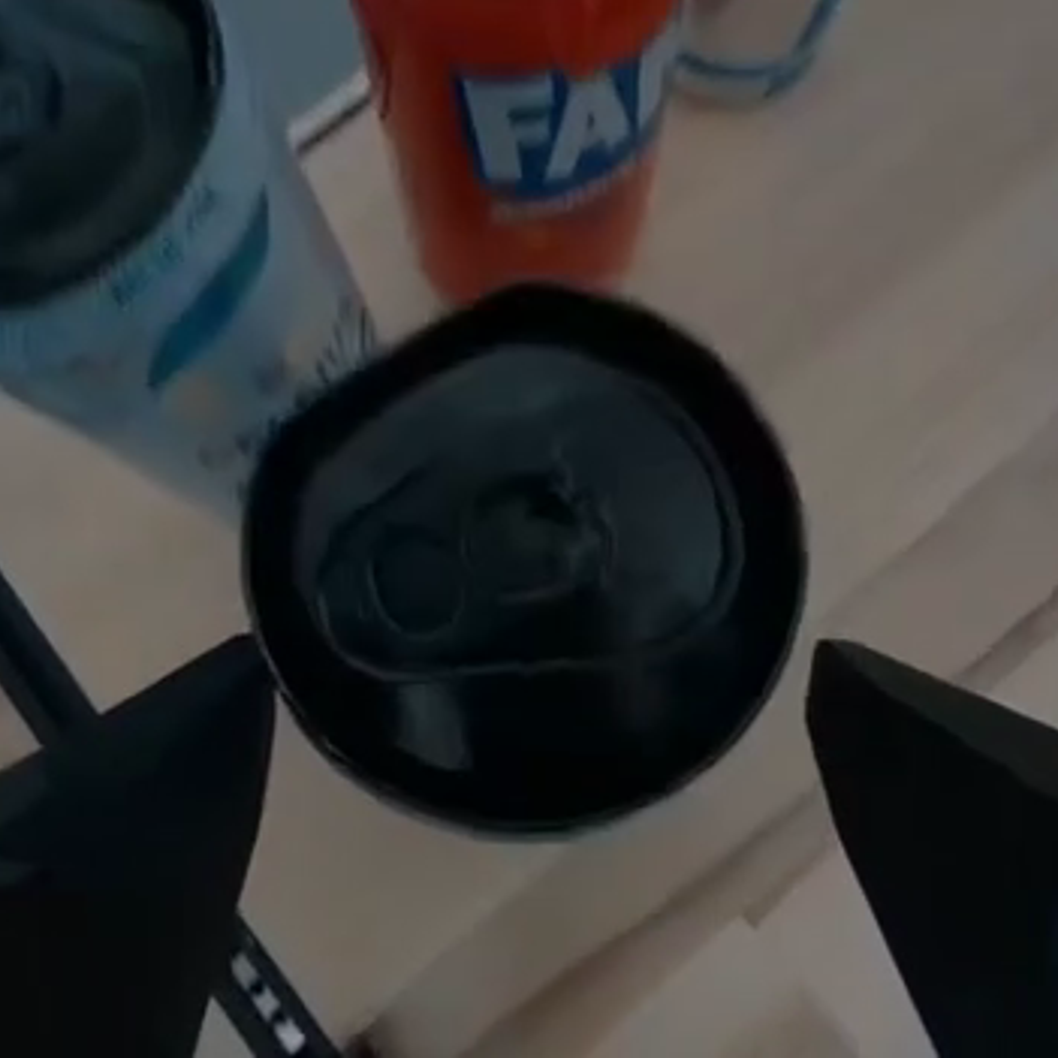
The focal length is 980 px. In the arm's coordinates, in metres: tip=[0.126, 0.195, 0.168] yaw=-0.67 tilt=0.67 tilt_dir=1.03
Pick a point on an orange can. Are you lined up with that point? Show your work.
Orange can: at (516, 58)
Spot straight below the gripper: (582, 775)
Offset right in the image ≈ -0.006 m
Offset up in the image ≈ 0.112 m
Image right, in the arm's axes = (cos(yaw), sin(yaw)) = (cos(-0.67), sin(-0.67)) = (0.784, -0.621)
Image up, in the arm's axes = (-sin(yaw), cos(yaw)) = (0.621, 0.784)
Move = offset right * image right + offset up * image up = -0.006 * (0.784, -0.621) + 0.112 * (0.621, 0.784) = (0.065, 0.092) m
New position = tip + move = (0.126, 0.195) + (0.065, 0.092) = (0.191, 0.287) m
Distance to move = sqrt(0.065^2 + 0.092^2) = 0.113 m
Lined up (within 0.02 m)? 0.113 >= 0.02, so no
